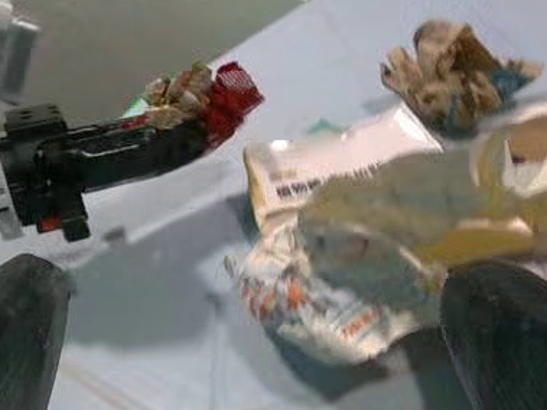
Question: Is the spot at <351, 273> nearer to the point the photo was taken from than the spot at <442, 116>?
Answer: Yes.

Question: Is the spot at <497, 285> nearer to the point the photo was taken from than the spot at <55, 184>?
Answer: Yes.

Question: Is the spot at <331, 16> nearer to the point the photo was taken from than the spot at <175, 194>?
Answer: No.

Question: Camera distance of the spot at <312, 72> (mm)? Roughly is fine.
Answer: 501

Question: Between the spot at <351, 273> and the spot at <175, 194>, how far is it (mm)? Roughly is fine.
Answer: 198

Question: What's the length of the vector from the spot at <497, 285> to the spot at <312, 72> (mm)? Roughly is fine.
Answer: 429

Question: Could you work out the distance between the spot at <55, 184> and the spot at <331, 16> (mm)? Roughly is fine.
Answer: 446

